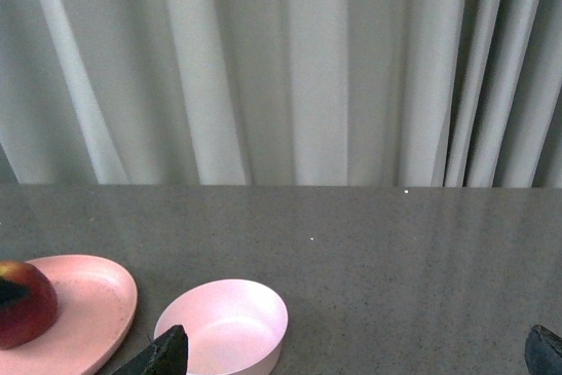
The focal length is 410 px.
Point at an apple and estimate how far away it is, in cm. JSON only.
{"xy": [25, 294], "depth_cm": 39.5}
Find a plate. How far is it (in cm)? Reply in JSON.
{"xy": [36, 373], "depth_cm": 38.0}
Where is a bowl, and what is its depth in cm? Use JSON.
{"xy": [234, 320], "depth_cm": 43.5}
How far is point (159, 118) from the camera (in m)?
0.70
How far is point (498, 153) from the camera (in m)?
0.66
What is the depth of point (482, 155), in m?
0.66
